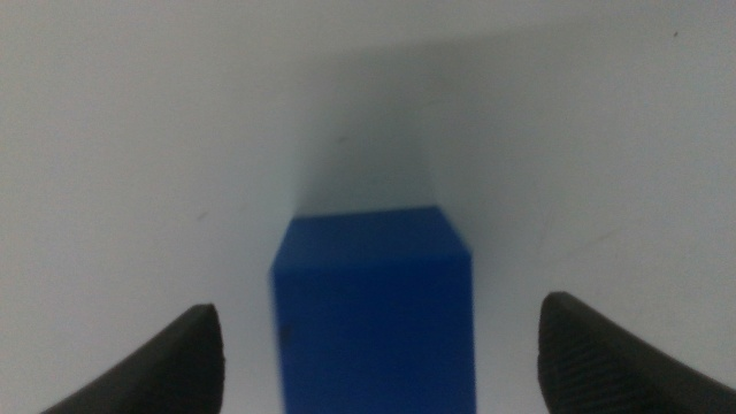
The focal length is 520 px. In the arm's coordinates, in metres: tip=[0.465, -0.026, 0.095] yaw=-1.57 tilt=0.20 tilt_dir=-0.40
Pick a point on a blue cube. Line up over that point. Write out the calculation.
Blue cube: pixel (409, 300)
Going straight down, the gripper lands at: (374, 301)
Gap right in the picture: about 0.010 m
Gap up in the picture: about -0.001 m
Picture right, in the arm's axes = (cos(yaw), sin(yaw)) = (cos(-1.57), sin(-1.57)) = (0.001, -1.000)
Picture up, in the arm's axes = (-sin(yaw), cos(yaw)) = (1.000, 0.001)
Move = gap right * picture right + gap up * picture up = 0.010 * (0.001, -1.000) + (-0.001) * (1.000, 0.001) = (-0.001, -0.010) m
Target = tip + move = (0.465, -0.026) + (-0.001, -0.010) = (0.464, -0.036) m
Length of the move = sqrt((-0.001)^2 + (-0.010)^2) = 0.010 m
Lined up before moving (within 0.02 m)? 0.010 < 0.02, so yes
